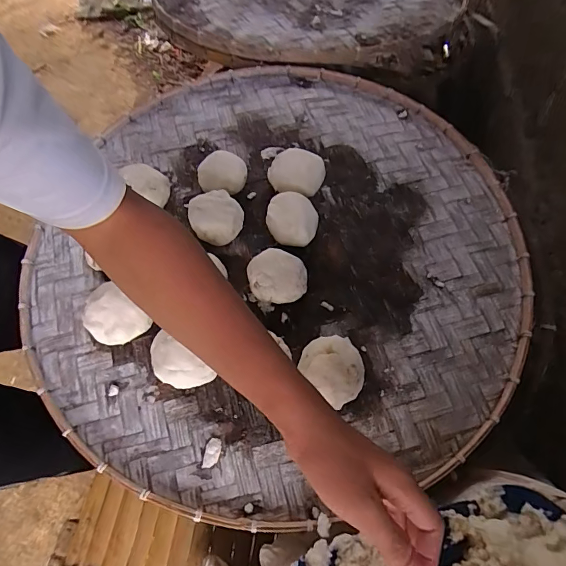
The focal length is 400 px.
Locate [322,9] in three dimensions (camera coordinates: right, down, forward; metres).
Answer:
(0.081, -0.557, 0.810)

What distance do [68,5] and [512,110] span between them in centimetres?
199.1

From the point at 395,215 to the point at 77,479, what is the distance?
1.062m

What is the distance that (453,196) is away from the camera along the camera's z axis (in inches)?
24.69

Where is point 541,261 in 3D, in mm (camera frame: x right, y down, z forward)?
(407, -33, 624)

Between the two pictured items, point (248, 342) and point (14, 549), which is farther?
point (14, 549)

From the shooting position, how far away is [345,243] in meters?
0.591

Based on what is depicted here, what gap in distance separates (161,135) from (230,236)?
25.4cm

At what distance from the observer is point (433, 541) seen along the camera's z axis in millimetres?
296

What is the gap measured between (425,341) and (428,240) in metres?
0.159

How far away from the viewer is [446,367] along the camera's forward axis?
1.694 feet

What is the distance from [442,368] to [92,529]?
23.88 inches

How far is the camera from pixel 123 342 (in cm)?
51.3

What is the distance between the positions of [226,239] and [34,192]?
0.293 metres

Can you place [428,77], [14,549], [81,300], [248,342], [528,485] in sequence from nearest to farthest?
1. [248,342]
2. [528,485]
3. [81,300]
4. [428,77]
5. [14,549]

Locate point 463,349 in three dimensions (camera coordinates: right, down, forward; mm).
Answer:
(240, 88, 527)

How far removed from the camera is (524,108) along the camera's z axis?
2.400ft

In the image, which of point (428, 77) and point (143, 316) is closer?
point (143, 316)

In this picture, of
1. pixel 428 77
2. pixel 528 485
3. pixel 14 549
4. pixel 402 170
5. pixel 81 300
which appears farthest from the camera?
pixel 14 549

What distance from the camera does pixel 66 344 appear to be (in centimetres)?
53.5

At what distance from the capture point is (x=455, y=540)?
0.416 m

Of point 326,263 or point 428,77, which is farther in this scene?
point 428,77

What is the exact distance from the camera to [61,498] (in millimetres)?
1042
